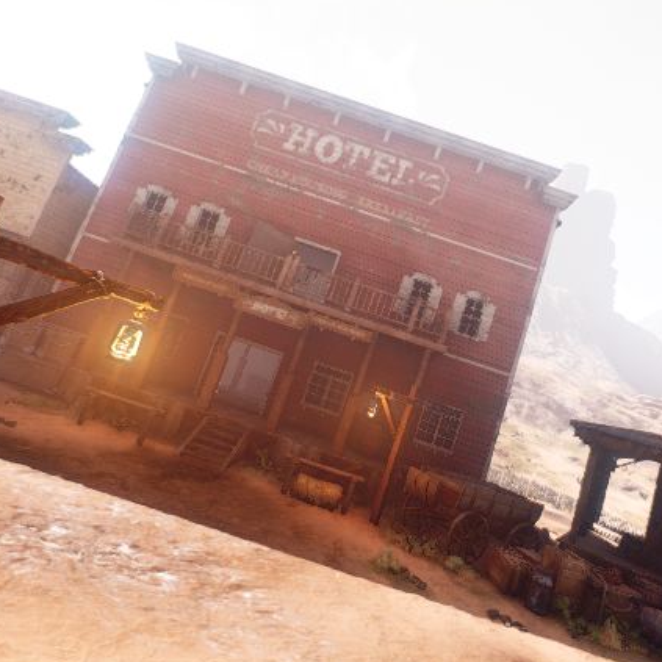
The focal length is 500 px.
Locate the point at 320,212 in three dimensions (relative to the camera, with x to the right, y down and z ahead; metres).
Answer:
(-0.31, -4.37, 18.23)

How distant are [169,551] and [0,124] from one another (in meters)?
18.6

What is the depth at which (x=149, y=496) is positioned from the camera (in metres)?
9.27

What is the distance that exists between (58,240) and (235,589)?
57.2 feet

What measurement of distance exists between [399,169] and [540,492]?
22.7 meters

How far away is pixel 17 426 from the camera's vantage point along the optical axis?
11212 millimetres

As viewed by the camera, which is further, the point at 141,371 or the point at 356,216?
the point at 356,216

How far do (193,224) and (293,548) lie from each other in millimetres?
12864

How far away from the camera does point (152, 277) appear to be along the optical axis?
18.3 meters

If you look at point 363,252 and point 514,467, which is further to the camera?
point 514,467

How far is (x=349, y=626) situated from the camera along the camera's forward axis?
657cm

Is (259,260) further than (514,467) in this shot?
No

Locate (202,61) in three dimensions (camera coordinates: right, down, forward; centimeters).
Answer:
(-470, -1013, 1904)

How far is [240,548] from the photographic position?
320 inches

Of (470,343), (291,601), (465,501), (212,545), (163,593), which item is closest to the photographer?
(163,593)

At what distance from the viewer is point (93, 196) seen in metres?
21.0

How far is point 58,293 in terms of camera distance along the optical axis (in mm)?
4658

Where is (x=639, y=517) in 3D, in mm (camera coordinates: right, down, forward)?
(19437, 11689, 29891)

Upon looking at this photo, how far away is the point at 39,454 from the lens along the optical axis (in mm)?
9840

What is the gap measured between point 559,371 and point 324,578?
205 ft

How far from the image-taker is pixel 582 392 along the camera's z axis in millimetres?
56537

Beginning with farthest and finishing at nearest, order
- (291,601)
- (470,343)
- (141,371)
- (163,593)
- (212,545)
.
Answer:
(470,343), (141,371), (212,545), (291,601), (163,593)

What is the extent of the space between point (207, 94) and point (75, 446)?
1382 cm
